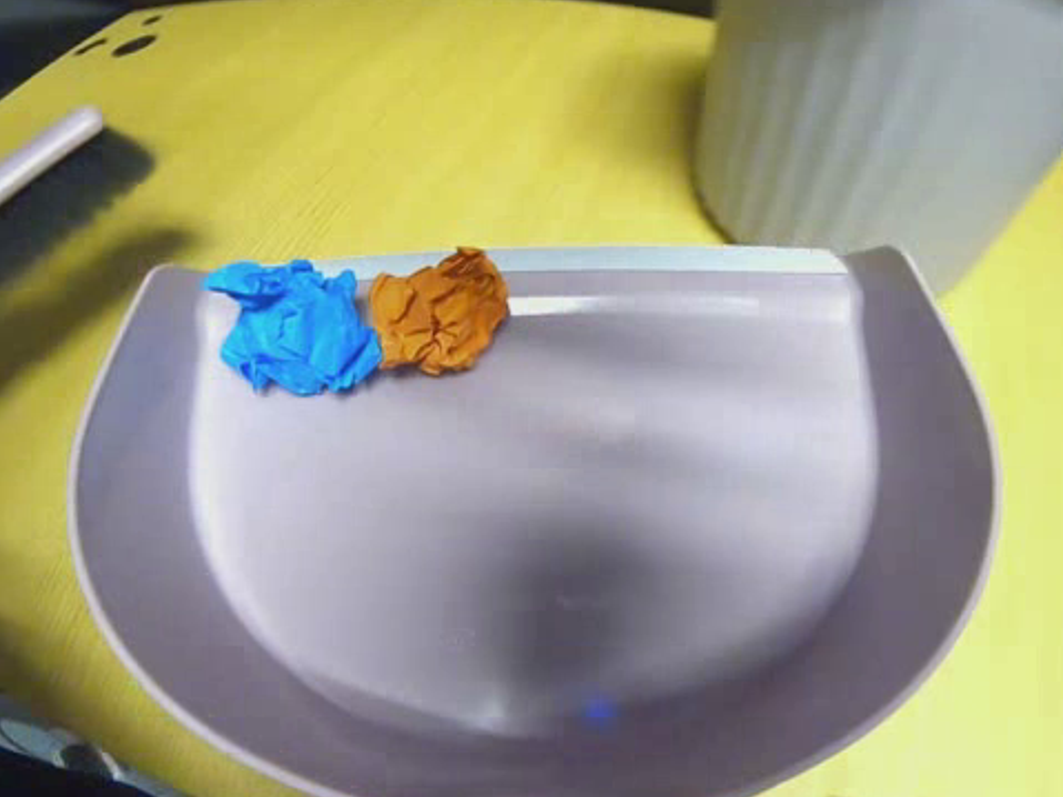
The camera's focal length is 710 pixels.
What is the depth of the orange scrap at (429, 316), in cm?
18.7
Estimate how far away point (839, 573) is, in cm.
15.0
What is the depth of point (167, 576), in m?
0.144
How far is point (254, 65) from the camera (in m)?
0.380
